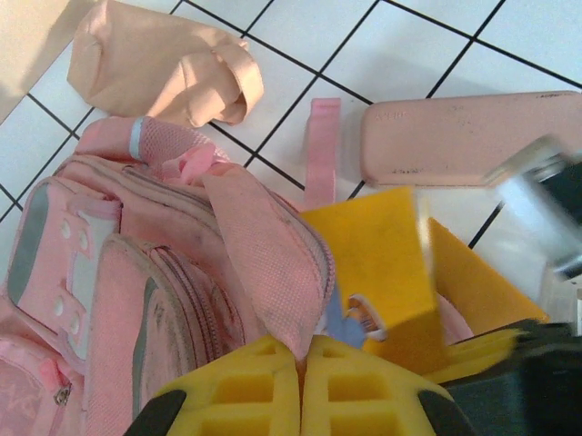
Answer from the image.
the point at (524,253) camera range (mm): 271
the point at (449,190) to the point at (519,308) depth separation (mm): 46
depth of the point at (66,64) (mm): 430
the point at (305,117) distance from lens (mm): 341
nearer the camera, the point at (549,101) or the point at (120,76): point at (549,101)
distance from the point at (524,253) to the point at (120,76) (mm): 409
